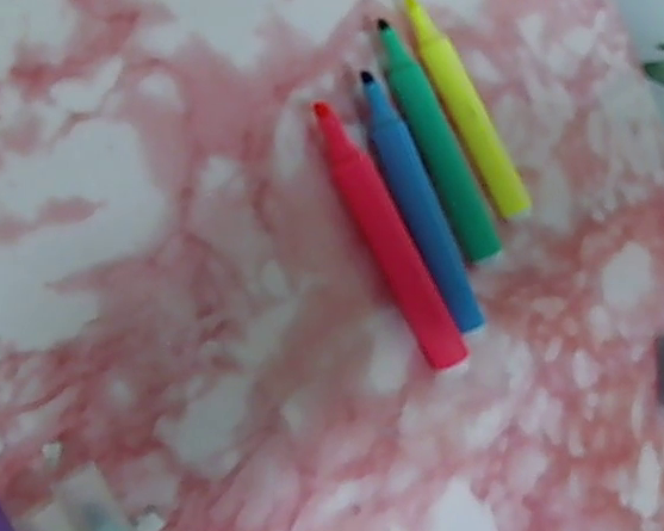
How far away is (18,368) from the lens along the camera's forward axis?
20.8 centimetres

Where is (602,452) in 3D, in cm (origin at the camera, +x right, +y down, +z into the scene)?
(14.6, 10.4, 41.8)

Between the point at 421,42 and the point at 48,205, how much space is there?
0.686 ft

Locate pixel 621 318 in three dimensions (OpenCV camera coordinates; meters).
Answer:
(0.175, 0.033, 0.471)

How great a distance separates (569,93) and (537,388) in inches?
7.98

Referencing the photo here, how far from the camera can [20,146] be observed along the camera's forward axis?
0.223 m

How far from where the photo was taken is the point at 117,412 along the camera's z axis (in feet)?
0.748

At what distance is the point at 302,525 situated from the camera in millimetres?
265

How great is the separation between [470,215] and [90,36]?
18.6 cm

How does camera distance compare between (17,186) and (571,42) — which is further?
(571,42)

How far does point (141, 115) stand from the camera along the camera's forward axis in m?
0.256

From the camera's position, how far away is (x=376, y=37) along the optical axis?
1.166 ft

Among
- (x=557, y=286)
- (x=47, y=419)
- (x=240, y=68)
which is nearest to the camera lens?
(x=47, y=419)

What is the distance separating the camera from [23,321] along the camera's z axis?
213 mm

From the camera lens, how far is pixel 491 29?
0.433 metres

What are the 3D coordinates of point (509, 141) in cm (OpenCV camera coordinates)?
(9.3, -6.5, 41.7)

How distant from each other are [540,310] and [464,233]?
0.074 m

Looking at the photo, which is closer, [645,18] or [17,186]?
[17,186]

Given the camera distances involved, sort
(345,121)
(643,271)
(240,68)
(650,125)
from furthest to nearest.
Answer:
(650,125), (643,271), (345,121), (240,68)

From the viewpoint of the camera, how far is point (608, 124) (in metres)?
0.523

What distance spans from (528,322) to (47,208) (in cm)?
25.0

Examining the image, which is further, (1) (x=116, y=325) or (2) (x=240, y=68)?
(2) (x=240, y=68)

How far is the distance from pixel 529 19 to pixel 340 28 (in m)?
0.184
